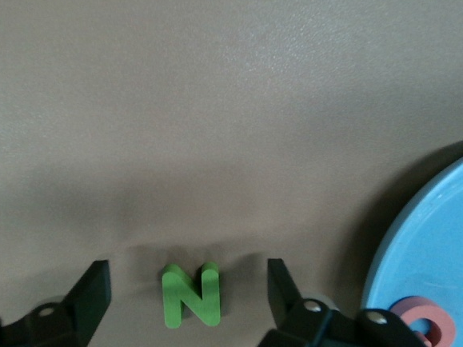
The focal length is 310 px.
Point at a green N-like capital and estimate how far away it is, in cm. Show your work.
Location: (179, 289)
Endpoints: (163, 296), (219, 293)
Span in pixels = √((219 - 163)² + (296 - 293)²) = 56 px
True span ≈ 2.9 cm
Distance from the camera = focal length · true span / span in pixels = 310 · 2.9 / 56 = 16.1 cm
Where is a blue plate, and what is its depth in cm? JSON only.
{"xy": [417, 259], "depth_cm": 16.2}
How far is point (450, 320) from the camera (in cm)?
15.8
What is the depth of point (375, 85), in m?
0.157
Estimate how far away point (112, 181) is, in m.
0.161
